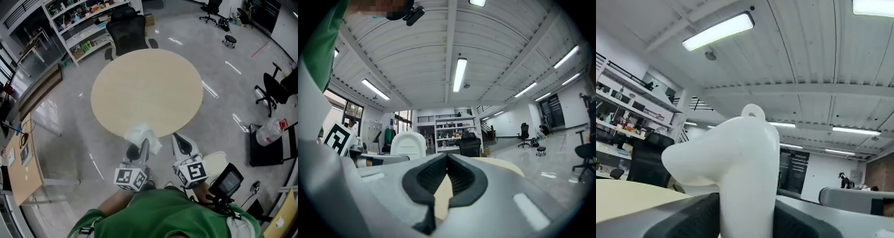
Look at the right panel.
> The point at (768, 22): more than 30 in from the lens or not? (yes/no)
Yes
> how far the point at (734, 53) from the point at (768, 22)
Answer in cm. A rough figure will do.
Best guess: 90 cm.
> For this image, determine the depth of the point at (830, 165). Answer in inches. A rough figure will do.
Looks like 196 in.
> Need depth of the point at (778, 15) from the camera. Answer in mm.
Around 1507 mm.
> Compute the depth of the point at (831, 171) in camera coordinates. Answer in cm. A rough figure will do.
About 486 cm.
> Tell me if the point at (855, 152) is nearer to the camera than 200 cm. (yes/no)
No
